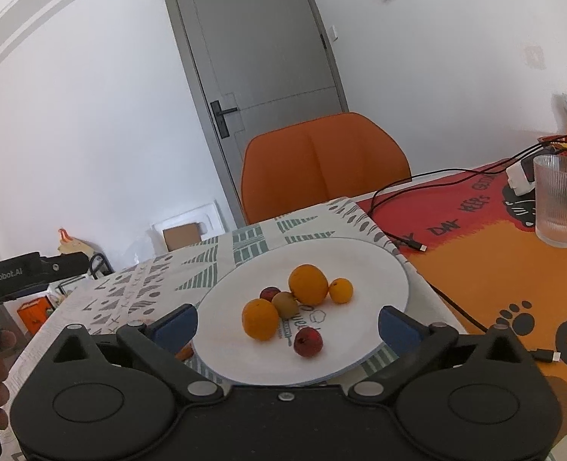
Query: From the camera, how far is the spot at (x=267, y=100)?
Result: 156.2 centimetres
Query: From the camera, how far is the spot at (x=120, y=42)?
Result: 128.0 centimetres
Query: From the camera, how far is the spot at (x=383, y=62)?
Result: 101.6 centimetres
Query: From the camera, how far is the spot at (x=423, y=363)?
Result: 6.2 centimetres
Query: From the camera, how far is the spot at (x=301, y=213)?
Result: 54.3 centimetres
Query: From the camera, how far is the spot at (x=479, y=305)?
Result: 21.5 centimetres
